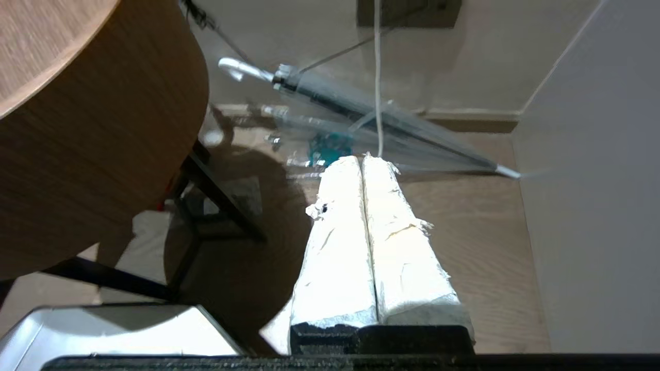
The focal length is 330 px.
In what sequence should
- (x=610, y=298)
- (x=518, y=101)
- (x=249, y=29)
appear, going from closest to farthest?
1. (x=610, y=298)
2. (x=249, y=29)
3. (x=518, y=101)

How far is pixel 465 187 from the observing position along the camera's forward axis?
787 mm

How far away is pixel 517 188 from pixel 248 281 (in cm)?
65.4

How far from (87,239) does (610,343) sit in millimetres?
705

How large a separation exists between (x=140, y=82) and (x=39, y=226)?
14.1 cm

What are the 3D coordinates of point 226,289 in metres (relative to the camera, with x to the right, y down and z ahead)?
(-0.232, 0.231, 0.744)

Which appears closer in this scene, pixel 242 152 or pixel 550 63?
pixel 550 63

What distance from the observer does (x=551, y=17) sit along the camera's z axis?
1.780 feet

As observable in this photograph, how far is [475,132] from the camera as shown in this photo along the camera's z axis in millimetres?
833

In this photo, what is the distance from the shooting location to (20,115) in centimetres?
20.6

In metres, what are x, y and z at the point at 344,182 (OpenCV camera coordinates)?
(0.004, -0.001, 0.102)

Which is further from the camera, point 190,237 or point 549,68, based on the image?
point 190,237

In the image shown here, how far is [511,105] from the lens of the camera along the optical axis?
0.755m

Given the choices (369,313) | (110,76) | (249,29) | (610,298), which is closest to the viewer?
(369,313)

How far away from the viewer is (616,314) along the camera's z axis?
0.485m

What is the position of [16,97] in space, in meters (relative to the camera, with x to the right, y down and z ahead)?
(-0.194, -0.054, 0.207)

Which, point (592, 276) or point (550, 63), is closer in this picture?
point (592, 276)

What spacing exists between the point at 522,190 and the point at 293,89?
0.566m

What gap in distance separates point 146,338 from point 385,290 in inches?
19.59

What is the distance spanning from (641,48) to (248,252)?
2.488 feet

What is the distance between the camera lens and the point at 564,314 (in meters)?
0.613

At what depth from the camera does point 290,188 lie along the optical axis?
0.810 m

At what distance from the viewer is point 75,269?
0.431 m
